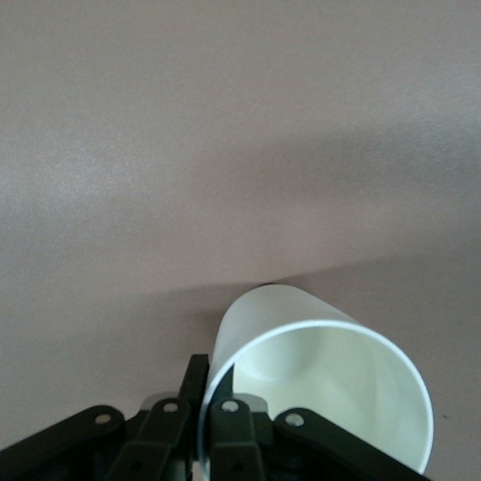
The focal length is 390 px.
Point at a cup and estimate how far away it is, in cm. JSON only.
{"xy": [297, 353], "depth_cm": 20.7}
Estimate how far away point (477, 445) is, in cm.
21.2
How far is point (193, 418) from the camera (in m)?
0.126
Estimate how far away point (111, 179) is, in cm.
19.1
